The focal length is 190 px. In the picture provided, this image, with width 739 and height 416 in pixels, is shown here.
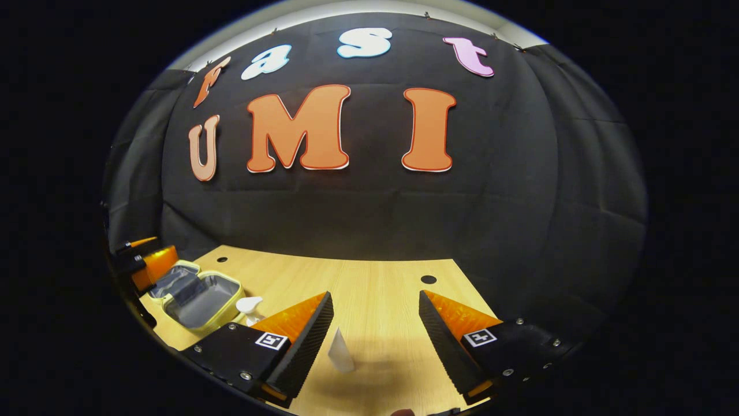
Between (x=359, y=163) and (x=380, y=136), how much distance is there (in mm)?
112

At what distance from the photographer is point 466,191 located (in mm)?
571

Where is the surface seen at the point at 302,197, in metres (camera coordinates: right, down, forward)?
(-0.223, -0.059, 0.579)

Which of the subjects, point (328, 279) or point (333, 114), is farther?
point (328, 279)

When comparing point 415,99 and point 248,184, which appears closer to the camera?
point 415,99

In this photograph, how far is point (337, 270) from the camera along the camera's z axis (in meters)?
0.624

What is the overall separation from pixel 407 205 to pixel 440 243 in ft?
0.713

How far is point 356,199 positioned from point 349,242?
18.6cm

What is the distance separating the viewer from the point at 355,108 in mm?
463

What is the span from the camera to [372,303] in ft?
1.494

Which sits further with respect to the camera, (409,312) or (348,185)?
(348,185)

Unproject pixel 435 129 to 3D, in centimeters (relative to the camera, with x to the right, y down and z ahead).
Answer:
(19.7, -29.1, 49.0)

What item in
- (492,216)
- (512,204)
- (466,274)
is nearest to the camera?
(512,204)

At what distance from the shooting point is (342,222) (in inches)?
24.33

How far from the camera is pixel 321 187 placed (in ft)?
1.852

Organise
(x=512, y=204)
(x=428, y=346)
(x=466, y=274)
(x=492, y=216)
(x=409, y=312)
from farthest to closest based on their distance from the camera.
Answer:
(x=466, y=274), (x=492, y=216), (x=512, y=204), (x=409, y=312), (x=428, y=346)

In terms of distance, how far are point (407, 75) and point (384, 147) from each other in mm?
293

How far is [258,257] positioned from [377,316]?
560 mm

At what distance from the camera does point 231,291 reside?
14.80 inches

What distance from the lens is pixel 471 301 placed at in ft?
1.404

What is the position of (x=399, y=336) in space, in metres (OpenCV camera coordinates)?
(0.066, 0.318, 0.332)

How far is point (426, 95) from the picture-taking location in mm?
443

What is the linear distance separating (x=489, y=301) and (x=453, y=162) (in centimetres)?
68.1
